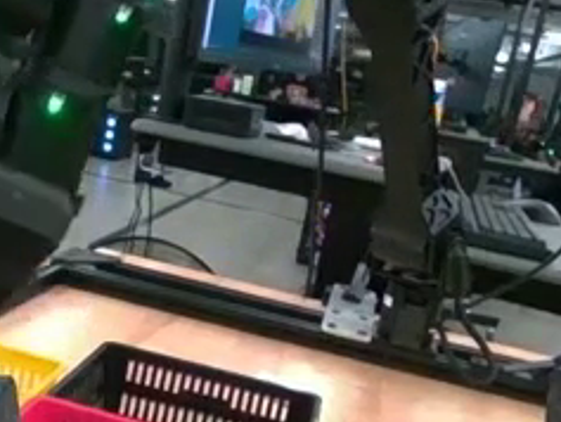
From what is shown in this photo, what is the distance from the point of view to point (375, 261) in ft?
2.590

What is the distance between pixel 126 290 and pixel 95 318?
0.278 feet

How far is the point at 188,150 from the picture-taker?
1.227 m

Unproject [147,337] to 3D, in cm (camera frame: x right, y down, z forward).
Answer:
(-12.4, 11.8, 69.8)

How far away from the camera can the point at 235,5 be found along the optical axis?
124.3cm

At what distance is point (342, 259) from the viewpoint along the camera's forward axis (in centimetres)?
114.8

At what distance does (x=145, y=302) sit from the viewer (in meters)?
0.787

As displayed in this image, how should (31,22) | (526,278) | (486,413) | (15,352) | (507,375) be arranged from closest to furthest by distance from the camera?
1. (31,22)
2. (15,352)
3. (486,413)
4. (507,375)
5. (526,278)

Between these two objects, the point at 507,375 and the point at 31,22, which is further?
the point at 507,375

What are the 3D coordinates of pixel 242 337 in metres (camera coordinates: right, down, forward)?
(-0.039, 0.126, 0.752)

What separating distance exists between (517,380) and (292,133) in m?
0.714

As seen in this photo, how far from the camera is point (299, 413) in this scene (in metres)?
0.500

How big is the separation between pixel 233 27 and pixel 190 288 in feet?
1.851

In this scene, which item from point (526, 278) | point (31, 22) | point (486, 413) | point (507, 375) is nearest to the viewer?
point (31, 22)

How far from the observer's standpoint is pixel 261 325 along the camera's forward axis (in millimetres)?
773

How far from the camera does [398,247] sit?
0.750 metres

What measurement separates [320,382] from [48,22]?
407mm

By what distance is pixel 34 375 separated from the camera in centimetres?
46.3

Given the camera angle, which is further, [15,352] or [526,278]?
[526,278]

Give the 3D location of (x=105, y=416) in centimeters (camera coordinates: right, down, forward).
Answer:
(-9.6, 11.2, 40.5)

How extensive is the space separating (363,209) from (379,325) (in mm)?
373

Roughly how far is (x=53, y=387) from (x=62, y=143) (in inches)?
5.71

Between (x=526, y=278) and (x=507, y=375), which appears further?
(x=526, y=278)
